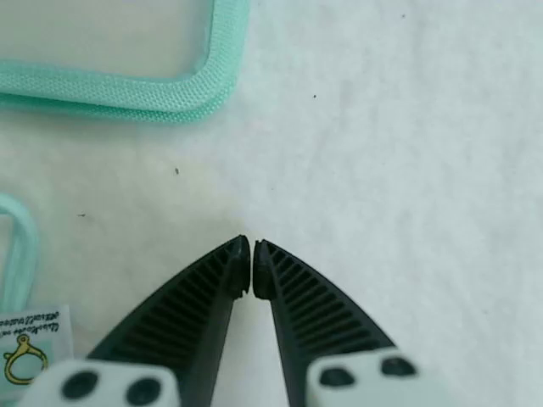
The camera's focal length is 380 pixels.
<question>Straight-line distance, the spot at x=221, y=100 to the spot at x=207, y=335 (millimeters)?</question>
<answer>Roughly 104 mm.</answer>
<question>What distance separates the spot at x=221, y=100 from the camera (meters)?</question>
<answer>Roughly 0.163 m.</answer>
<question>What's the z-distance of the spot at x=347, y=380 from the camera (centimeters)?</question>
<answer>Roughly 7.4 cm.</answer>
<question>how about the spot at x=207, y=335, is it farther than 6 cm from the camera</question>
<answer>Yes.</answer>
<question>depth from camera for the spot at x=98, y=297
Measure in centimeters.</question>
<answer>Roughly 15.3 cm.</answer>
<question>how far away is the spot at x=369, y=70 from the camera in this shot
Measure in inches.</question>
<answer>Roughly 6.8 in.</answer>
